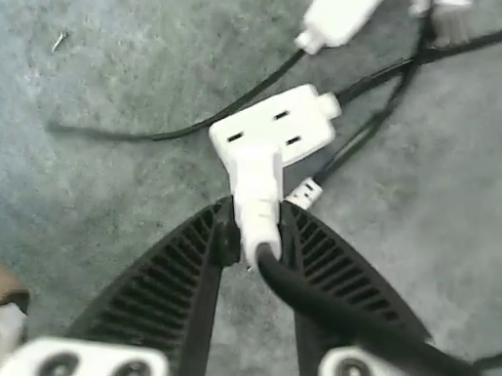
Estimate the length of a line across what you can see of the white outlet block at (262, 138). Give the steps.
Real span ≈ 5.7 cm
Edges: (221, 158), (337, 104)
Span in the image = sqrt((337 - 221)^2 + (158 - 104)^2) = 128 px
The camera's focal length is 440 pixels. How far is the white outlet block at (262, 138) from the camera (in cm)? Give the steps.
Distance from the camera = focal length * real span / span in the image = 440 * 5.7 / 128 = 19.6 cm
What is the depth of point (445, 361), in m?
0.07
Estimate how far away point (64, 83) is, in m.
0.20
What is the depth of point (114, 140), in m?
0.21
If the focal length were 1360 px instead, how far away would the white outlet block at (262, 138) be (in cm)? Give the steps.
Distance from the camera = focal length * real span / span in the image = 1360 * 5.7 / 128 = 60.6 cm
